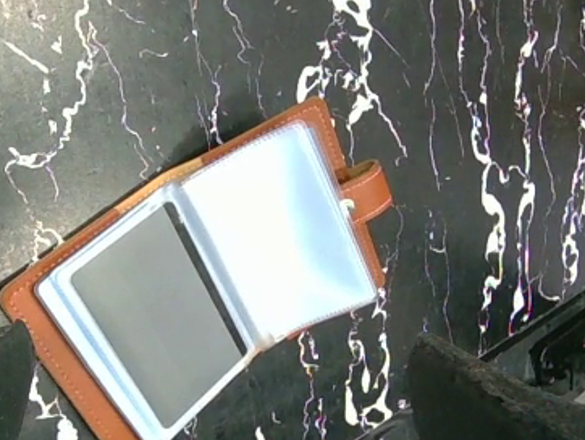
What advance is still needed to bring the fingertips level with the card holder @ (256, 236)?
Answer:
104mm.
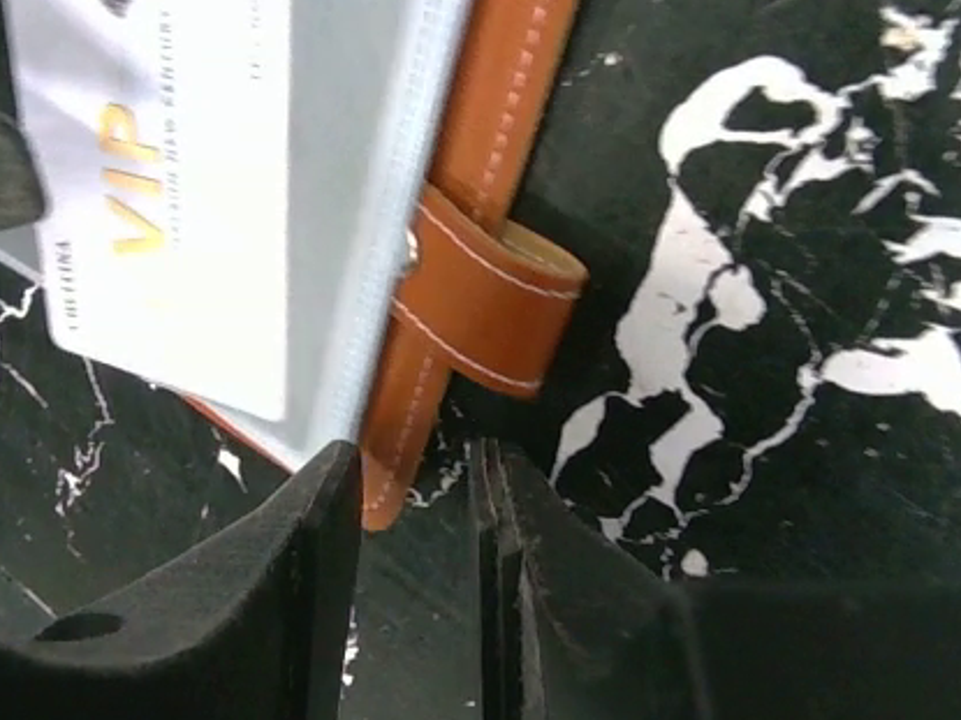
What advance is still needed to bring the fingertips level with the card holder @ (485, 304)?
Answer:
6mm.
